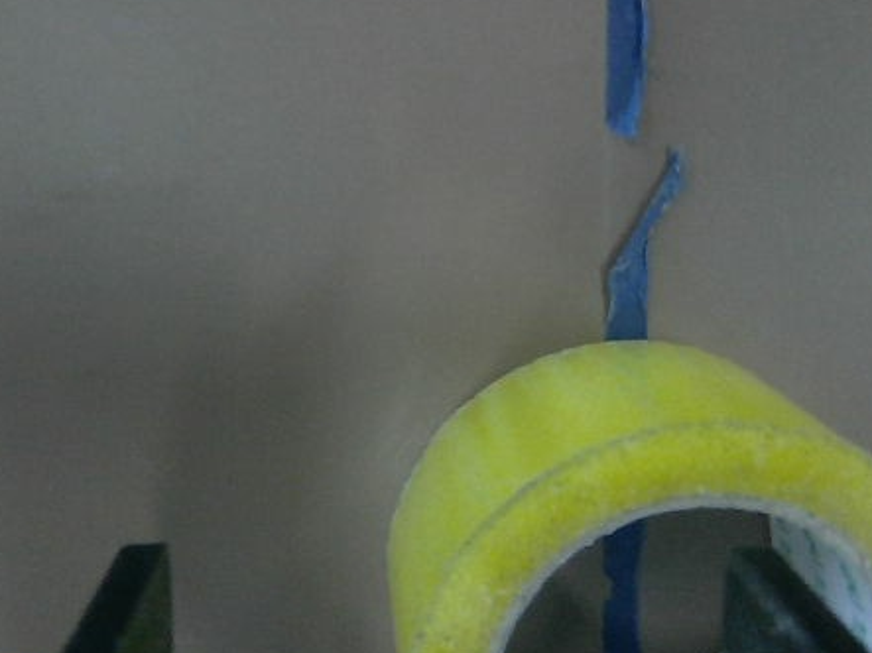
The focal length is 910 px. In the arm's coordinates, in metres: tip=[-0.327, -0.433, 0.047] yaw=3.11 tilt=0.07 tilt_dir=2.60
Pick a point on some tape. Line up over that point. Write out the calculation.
Tape: at (603, 435)
Going straight down, the gripper lands at: (420, 493)
Error right in the picture ≈ 0.032 m
Error up in the picture ≈ 0.018 m
Picture right, in the arm's axes = (cos(yaw), sin(yaw)) = (cos(3.11), sin(3.11)) = (-1.000, 0.032)
Picture up, in the arm's axes = (-sin(yaw), cos(yaw)) = (-0.032, -1.000)
Move = error right · picture right + error up · picture up = 0.032 · (-1.000, 0.032) + 0.018 · (-0.032, -1.000) = (-0.033, -0.017) m
Goal = tip + move = (-0.327, -0.433) + (-0.033, -0.017) = (-0.360, -0.450) m
Distance to move = √((-0.033)² + (-0.017)²) = 0.037 m
Already lined up (within 0.02 m)? 0.037 ≥ 0.02, so no
